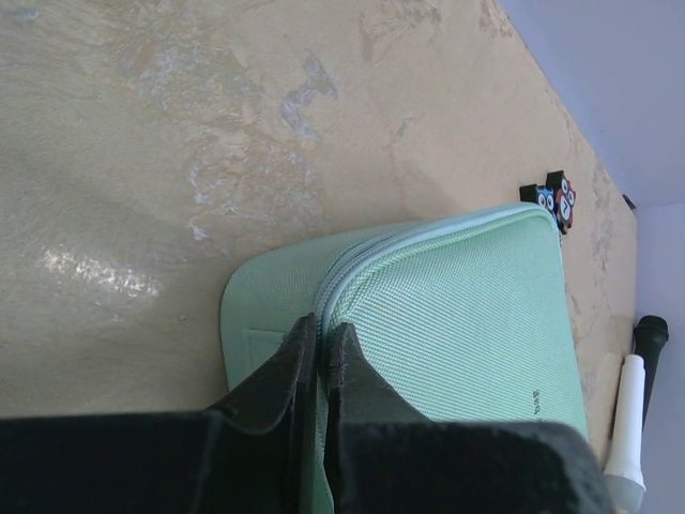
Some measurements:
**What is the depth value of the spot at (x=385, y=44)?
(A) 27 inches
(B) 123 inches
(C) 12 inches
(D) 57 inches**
(C)

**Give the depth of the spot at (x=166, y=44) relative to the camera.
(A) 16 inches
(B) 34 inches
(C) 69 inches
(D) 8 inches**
(D)

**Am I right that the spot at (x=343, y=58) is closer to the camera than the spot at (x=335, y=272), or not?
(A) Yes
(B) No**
(B)

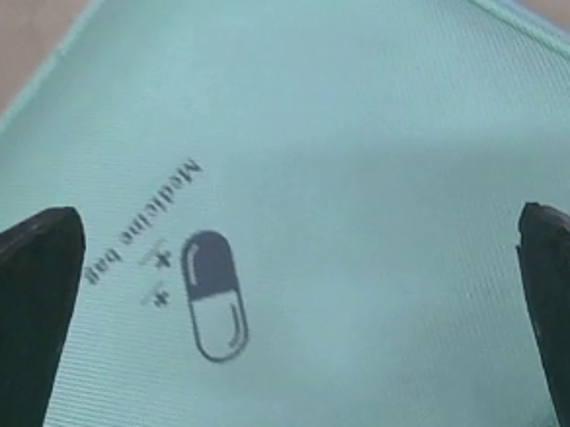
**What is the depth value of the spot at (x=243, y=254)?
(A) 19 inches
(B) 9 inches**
(B)

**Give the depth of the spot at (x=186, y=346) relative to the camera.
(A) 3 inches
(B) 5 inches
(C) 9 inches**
(C)

